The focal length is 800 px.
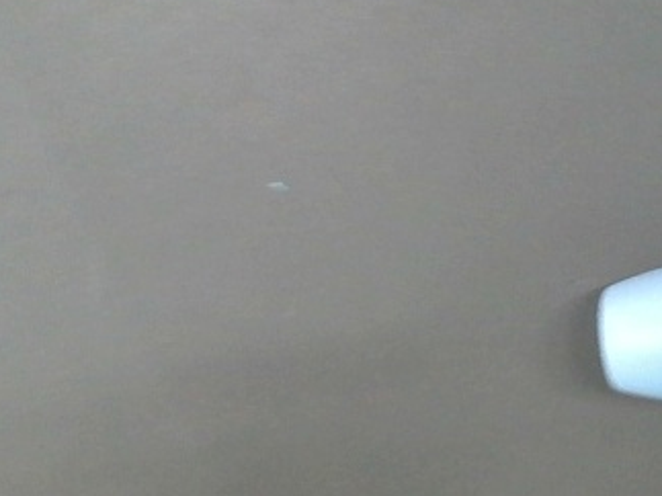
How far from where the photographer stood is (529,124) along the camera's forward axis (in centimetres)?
40.2

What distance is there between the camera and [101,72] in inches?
19.14

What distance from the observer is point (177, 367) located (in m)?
0.528

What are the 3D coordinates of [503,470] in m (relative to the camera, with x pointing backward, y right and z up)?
(-0.462, 0.103, -0.133)

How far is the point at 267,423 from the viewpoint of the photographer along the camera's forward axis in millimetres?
514

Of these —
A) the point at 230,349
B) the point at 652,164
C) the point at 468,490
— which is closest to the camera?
the point at 652,164

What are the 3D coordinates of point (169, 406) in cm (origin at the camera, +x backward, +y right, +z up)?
(-54.0, -10.7, -10.6)

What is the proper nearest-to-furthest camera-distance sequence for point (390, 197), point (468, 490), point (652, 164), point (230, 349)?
point (652, 164) < point (390, 197) < point (468, 490) < point (230, 349)

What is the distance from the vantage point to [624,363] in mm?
363

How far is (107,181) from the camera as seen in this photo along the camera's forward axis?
1.662ft

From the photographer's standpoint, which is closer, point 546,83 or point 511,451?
point 546,83

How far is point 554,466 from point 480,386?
6.4 centimetres

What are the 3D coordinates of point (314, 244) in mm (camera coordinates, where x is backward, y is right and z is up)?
(-466, -9, 1)

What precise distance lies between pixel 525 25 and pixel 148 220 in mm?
255

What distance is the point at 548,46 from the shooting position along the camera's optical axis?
0.388 meters

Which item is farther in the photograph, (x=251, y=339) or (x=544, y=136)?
(x=251, y=339)

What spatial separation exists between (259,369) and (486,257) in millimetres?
166

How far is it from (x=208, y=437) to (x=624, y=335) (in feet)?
0.958

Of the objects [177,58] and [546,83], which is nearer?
[546,83]

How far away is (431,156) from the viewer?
426 millimetres

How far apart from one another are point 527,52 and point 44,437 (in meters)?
0.432

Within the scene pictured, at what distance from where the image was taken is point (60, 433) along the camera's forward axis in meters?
0.582

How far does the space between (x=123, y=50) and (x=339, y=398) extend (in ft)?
0.792
